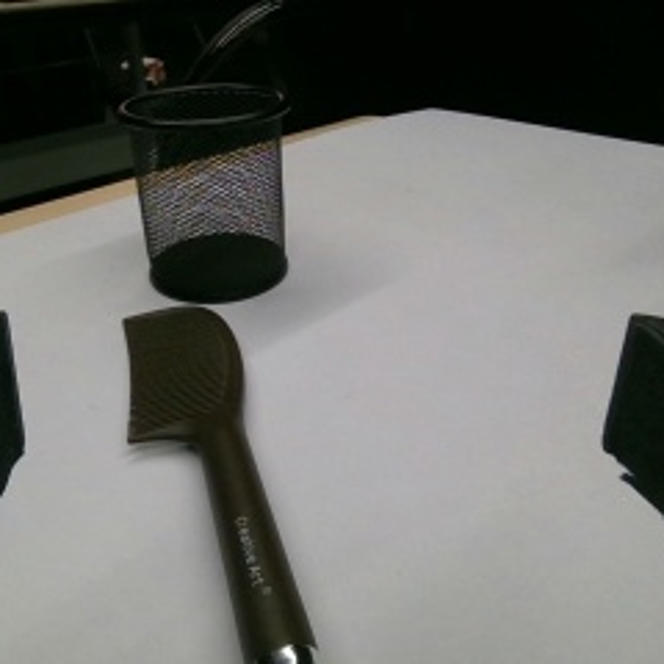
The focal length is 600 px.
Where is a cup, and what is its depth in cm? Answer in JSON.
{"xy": [203, 128], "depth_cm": 28.0}
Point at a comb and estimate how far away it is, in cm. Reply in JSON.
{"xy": [183, 347], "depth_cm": 28.2}
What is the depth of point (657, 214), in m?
0.42
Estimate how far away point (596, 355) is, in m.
0.28
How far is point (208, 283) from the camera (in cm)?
32.7
